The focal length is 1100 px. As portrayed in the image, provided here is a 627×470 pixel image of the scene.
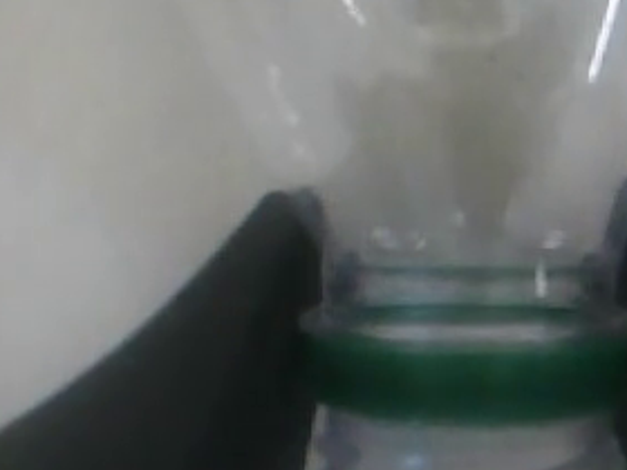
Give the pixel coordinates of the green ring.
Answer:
(464, 374)

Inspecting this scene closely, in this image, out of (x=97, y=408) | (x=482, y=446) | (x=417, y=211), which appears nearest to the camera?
(x=97, y=408)

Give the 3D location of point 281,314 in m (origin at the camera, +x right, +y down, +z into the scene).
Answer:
(-0.003, 0.007, 0.108)

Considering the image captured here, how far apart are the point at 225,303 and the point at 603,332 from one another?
3.6 centimetres

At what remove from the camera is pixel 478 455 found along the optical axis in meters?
0.110

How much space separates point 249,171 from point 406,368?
51mm

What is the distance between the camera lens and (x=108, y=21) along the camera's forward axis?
0.484 feet

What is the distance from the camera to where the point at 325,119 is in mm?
144

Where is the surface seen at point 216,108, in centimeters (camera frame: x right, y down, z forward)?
(-1.3, -1.7, 14.9)

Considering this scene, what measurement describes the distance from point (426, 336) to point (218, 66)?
2.28 inches

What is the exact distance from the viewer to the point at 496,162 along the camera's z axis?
0.137 meters

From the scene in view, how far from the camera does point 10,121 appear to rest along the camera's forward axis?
5.87 inches

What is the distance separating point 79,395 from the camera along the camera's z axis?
87 mm

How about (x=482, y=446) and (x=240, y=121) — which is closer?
(x=482, y=446)

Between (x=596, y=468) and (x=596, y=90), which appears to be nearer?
(x=596, y=468)

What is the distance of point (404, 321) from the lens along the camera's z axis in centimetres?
10.9

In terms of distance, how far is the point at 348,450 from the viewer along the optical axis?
114 mm
